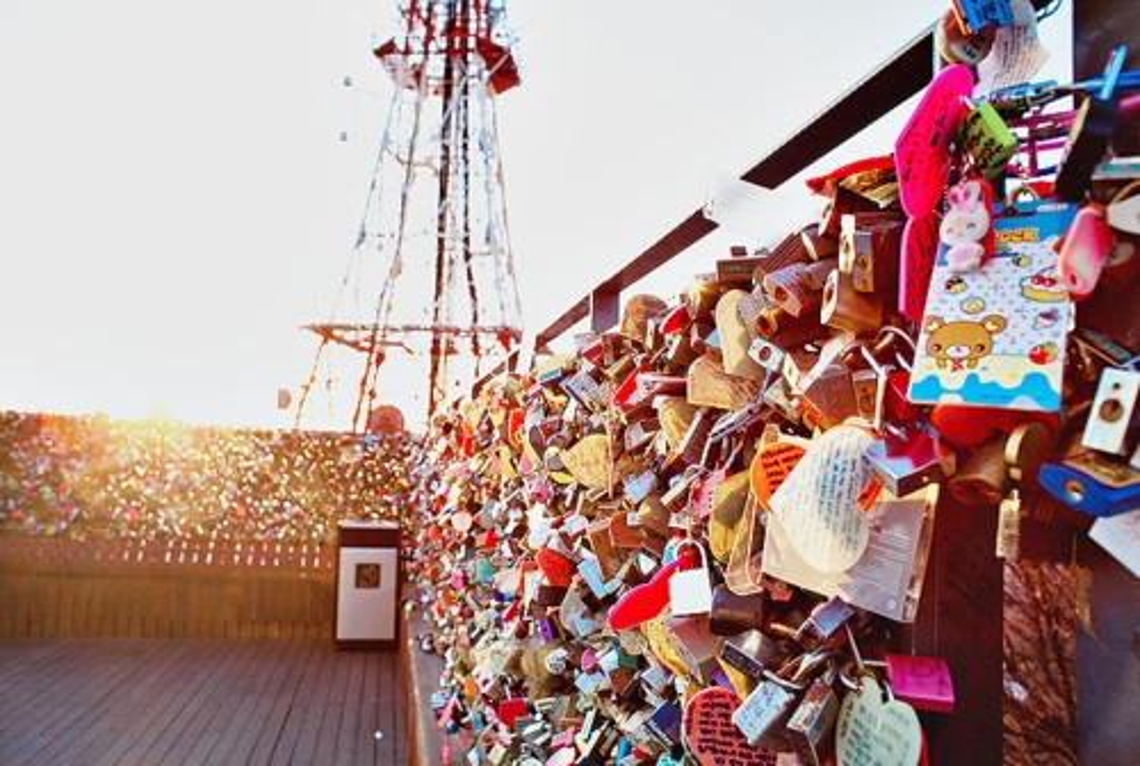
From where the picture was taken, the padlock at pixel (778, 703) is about 624 millimetres away.
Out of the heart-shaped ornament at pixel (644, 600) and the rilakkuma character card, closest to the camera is the rilakkuma character card.
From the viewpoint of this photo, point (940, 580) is 568 millimetres away.
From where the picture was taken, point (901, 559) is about 563 millimetres away.
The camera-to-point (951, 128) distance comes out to 529 millimetres.
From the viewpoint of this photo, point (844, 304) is 593 millimetres away.
